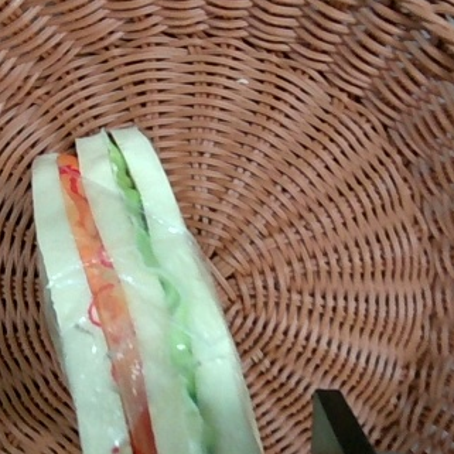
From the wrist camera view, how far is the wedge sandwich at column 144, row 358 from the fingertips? 0.018 metres
